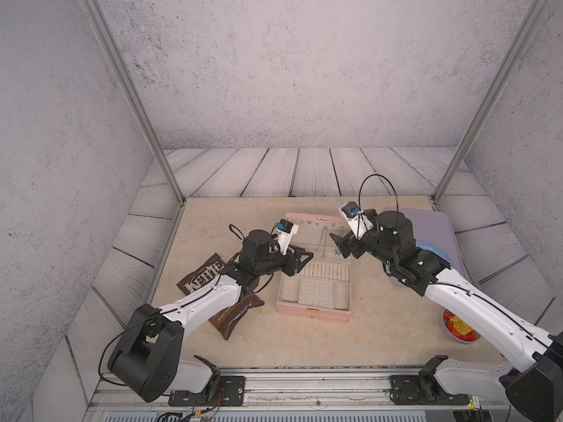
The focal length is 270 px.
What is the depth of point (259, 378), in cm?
77.8
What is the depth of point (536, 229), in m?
0.763
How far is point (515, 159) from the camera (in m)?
0.836
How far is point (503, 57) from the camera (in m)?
0.828
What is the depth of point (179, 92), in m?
0.916
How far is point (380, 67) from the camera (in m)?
0.857
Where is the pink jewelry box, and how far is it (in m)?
(320, 288), 0.873 m
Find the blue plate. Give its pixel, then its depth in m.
(438, 252), 1.018 m
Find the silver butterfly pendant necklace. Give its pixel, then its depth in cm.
(324, 231), 87.5 cm
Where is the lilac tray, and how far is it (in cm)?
(428, 225), 112.5 cm
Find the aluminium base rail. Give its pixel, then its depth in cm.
(266, 391), 75.7 cm
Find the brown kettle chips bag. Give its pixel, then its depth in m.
(225, 322), 0.837 m
